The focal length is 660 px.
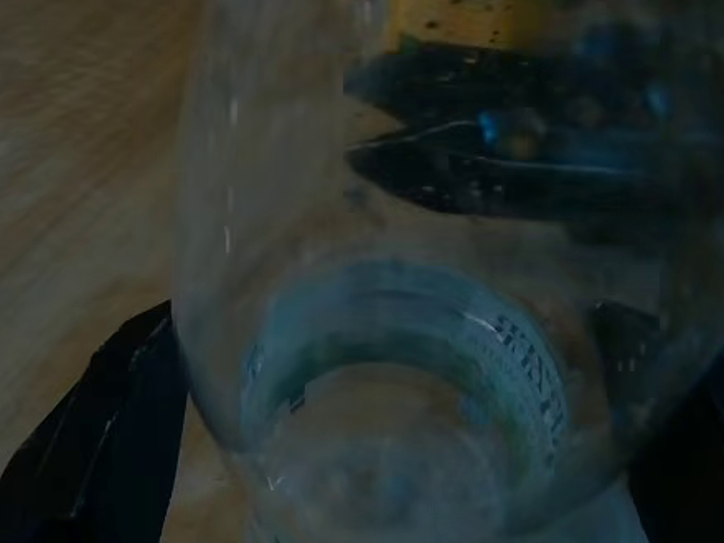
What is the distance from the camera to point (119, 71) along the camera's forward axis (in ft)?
1.152

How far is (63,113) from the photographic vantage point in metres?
0.323

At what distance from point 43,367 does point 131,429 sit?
0.581 ft

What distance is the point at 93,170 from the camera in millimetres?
299

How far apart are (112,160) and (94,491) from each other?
26.2cm

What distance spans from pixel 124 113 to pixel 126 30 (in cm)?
8.1

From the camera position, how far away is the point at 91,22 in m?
0.381

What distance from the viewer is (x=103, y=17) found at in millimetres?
387

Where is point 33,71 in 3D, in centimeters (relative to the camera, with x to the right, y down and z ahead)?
(-17.1, -10.4, 34.3)

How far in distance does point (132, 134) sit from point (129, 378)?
0.869 feet

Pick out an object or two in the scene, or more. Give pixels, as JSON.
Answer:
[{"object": "bottle", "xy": [475, 258]}]

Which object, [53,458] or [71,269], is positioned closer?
[53,458]

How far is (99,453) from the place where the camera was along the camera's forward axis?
0.234ft

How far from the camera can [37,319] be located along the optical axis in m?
0.245

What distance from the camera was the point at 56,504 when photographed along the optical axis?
0.066 metres

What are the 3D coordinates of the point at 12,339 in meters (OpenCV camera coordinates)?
(-0.124, 0.024, 0.238)
